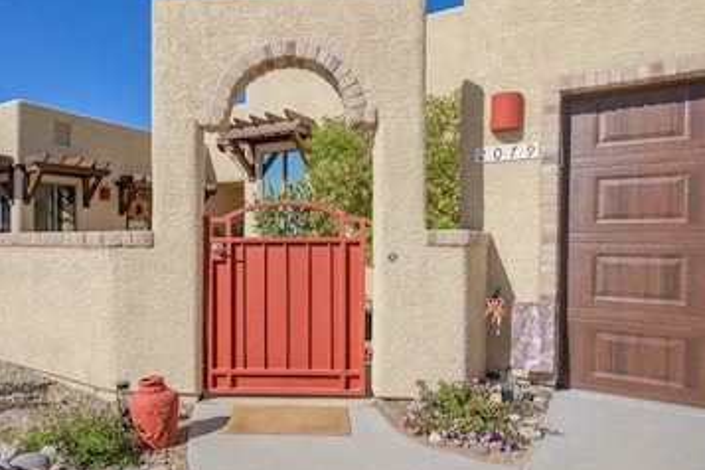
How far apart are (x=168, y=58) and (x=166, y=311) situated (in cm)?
262

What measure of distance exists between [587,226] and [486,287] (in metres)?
1.18

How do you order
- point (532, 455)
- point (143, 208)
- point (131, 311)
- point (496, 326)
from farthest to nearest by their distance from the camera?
point (143, 208)
point (496, 326)
point (131, 311)
point (532, 455)

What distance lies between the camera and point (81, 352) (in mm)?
5399

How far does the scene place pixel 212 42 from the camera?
210 inches

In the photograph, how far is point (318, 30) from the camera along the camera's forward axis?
541cm

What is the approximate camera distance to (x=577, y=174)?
5921 mm

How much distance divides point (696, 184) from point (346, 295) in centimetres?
346

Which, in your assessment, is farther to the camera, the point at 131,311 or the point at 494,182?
the point at 494,182

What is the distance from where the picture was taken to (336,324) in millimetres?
5487

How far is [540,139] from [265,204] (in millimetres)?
2995

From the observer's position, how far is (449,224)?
6.88m

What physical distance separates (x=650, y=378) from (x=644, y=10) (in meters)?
3.60

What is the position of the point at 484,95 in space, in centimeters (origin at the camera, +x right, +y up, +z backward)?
(143, 155, -619)

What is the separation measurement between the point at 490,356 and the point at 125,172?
1541cm

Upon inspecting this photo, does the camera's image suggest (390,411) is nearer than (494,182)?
Yes

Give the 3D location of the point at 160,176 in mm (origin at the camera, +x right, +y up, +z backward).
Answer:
(-2004, 606, -5237)

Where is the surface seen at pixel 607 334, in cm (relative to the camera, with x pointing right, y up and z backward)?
(257, -104, -580)

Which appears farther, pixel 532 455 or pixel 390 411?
pixel 390 411

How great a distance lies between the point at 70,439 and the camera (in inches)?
149

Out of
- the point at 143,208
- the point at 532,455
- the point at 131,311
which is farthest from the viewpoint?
the point at 143,208

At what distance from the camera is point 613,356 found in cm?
580

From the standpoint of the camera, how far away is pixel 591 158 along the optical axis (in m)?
5.88
